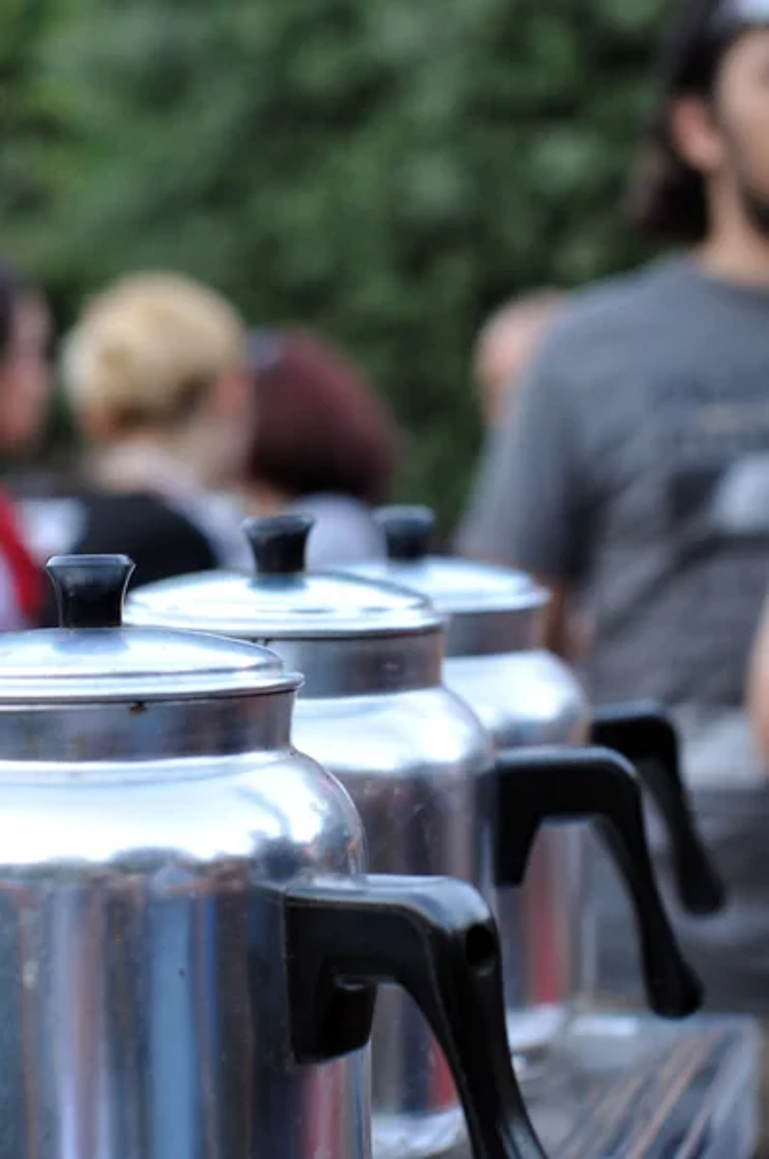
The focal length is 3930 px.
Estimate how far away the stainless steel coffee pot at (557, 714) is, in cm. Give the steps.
Edges: (387, 505), (561, 1004)
Actual size ≈ 29.4 cm
Apparent size = √((561 - 387)² + (1004 - 505)²) = 528 px
Distance = focal length × actual size / apparent size = 3930 × 29.4 / 528 = 218.8 cm
